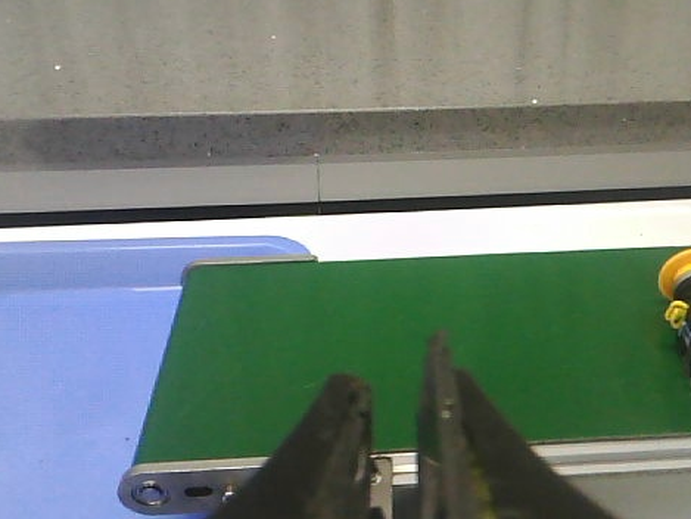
The spot at pixel (488,213) lies at roughly 616 mm from the camera.
Looking through the camera, the spot at pixel (542,217) is about 606 mm away.
The range from the camera to the spot at pixel (288,248) is 521 mm.
